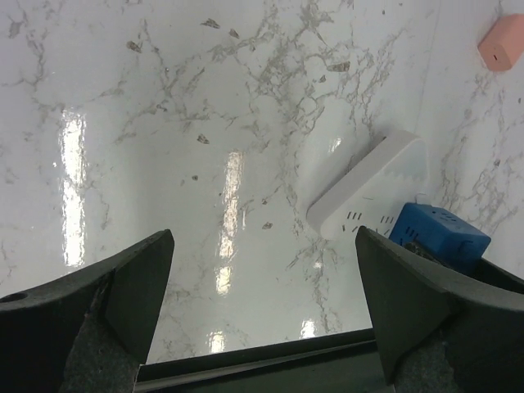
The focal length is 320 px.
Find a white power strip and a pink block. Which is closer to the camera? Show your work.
White power strip: pixel (368, 198), depth ≈ 30.5 cm
Pink block: pixel (501, 48), depth ≈ 34.9 cm
Depths: 30.5 < 34.9
Answer: white power strip
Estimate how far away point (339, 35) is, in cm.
29.8
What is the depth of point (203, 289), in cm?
30.7
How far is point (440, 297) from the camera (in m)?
0.077
